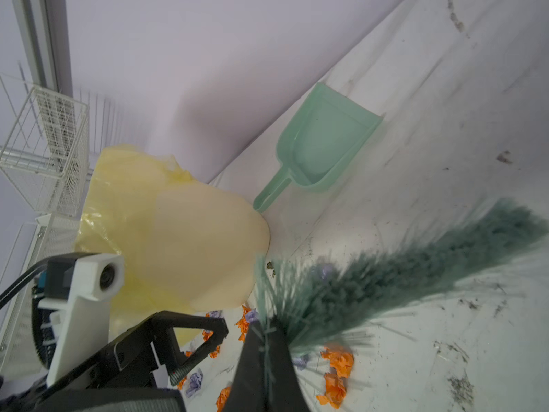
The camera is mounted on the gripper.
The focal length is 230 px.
**Find the mint-green dustpan. Give the pixel, then the depth in inches.**
(326, 142), 13.6 inches

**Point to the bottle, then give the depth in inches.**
not in this picture

**How far does pixel (514, 345) lie from the point of view of this shot?**
6.6 inches

